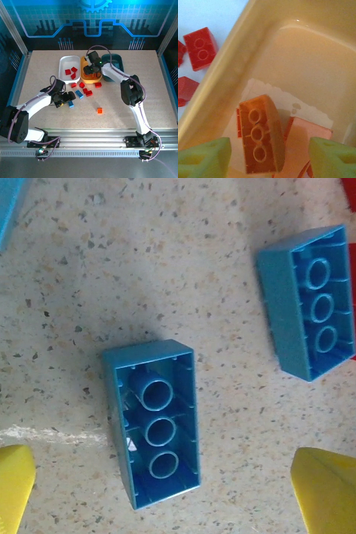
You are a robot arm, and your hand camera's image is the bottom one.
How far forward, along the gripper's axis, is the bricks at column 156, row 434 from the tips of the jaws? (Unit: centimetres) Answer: 2.3
